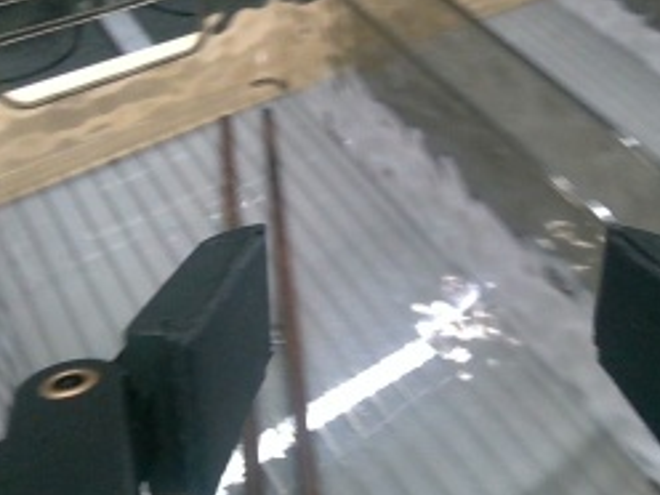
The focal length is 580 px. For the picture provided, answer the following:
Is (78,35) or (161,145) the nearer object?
(78,35)

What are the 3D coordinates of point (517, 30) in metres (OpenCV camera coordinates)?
(0.112, -0.129, 0.331)

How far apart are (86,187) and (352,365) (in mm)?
140

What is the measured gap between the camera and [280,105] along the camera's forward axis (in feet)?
0.94

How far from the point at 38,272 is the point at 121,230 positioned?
0.03m

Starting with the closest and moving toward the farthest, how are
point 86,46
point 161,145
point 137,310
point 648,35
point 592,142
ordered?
point 592,142
point 137,310
point 86,46
point 161,145
point 648,35

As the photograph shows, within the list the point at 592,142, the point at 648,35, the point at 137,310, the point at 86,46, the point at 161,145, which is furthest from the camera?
the point at 648,35

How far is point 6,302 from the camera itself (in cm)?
22.5

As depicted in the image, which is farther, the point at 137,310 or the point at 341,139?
the point at 341,139

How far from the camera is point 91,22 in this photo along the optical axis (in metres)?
0.23

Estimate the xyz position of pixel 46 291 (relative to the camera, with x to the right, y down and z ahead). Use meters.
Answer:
(-0.106, 0.016, 0.228)

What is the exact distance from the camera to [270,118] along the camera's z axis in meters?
0.28

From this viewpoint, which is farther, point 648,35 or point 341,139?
point 648,35

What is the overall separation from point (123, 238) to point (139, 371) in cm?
18.2

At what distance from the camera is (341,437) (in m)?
0.20

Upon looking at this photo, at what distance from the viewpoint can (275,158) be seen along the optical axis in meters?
0.27

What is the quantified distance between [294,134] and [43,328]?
13.2cm

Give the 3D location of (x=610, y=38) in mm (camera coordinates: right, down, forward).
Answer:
(166, -124, 324)

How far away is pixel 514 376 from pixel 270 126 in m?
0.16

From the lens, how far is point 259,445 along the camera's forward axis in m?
0.19

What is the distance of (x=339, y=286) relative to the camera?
0.749 feet

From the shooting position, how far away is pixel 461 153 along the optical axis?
19.9cm

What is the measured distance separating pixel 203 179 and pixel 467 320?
0.424 ft
